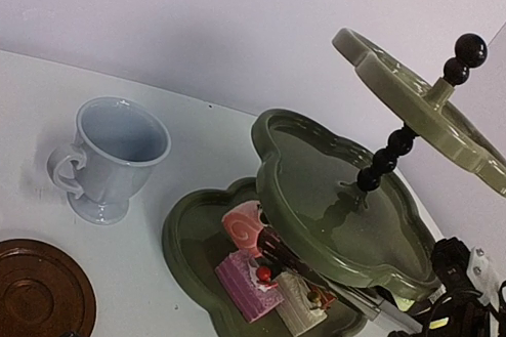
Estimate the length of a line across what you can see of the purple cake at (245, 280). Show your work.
Actual size ≈ 6.5 cm
Edges: (228, 256), (267, 312)
Size in pixels = √((267 - 228)² + (312 - 256)²) = 68 px
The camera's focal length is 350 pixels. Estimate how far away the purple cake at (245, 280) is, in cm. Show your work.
Depth = focal length × actual size / size in pixels = 350 × 6.5 / 68 = 33.5 cm
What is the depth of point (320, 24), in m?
0.555
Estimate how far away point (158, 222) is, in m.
0.360
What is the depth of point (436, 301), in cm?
27.5
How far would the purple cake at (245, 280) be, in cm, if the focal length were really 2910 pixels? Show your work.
Depth = focal length × actual size / size in pixels = 2910 × 6.5 / 68 = 278.2 cm
